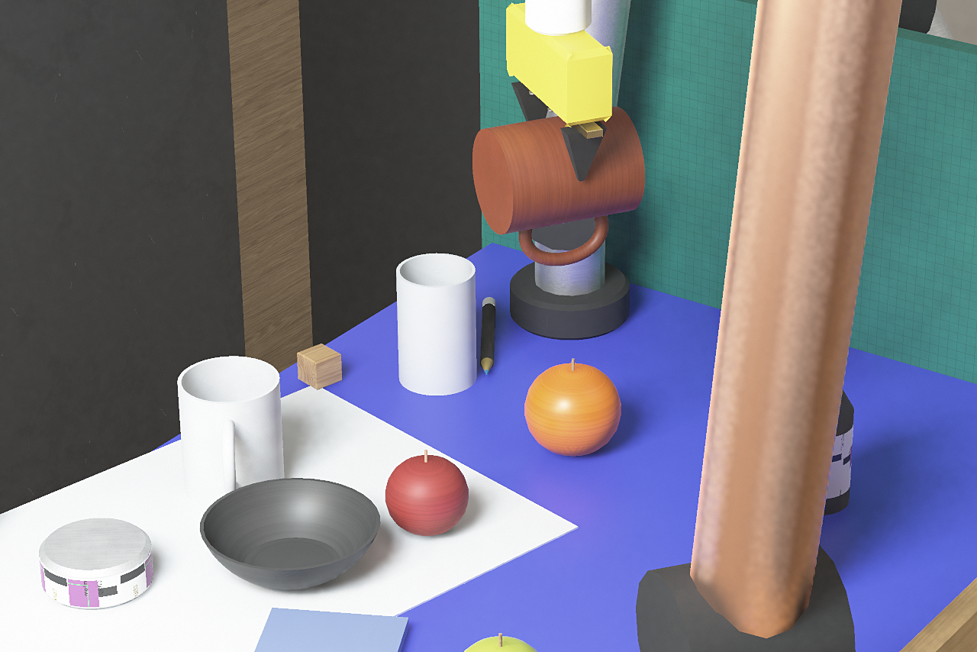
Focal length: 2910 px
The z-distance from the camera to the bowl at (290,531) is 227cm.
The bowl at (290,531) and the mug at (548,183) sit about 38cm from each other.
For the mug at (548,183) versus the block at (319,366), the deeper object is the block.
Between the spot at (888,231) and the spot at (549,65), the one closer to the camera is the spot at (549,65).
